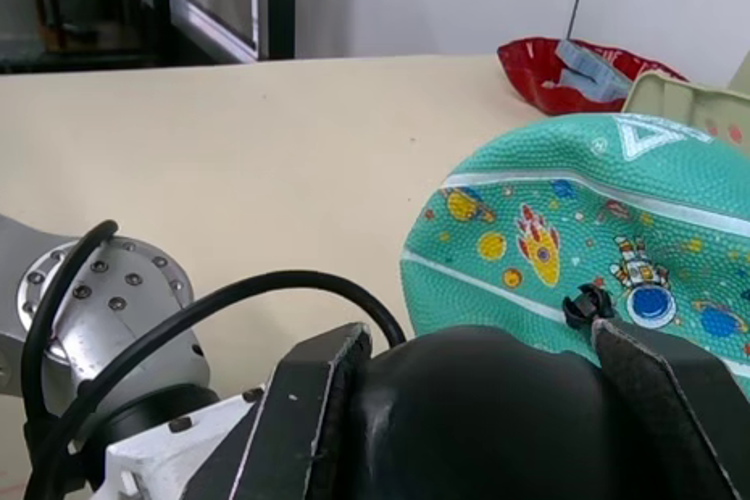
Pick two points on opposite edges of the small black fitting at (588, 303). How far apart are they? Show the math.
Real size: about 1.8 cm
Opposite edges: (564, 314), (608, 296)
Size in pixels = sqrt((608 - 564)^2 + (314 - 296)^2) = 48 px
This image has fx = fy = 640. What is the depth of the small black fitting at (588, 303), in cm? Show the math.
Distance = focal length * real size / size in pixels = 640 * 1.8 / 48 = 24.0 cm
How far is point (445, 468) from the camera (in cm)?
6.7
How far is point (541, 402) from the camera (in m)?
0.075
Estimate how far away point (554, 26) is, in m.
0.999
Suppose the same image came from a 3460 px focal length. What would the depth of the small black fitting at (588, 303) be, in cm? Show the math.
Distance = focal length * real size / size in pixels = 3460 * 1.8 / 48 = 129.8 cm
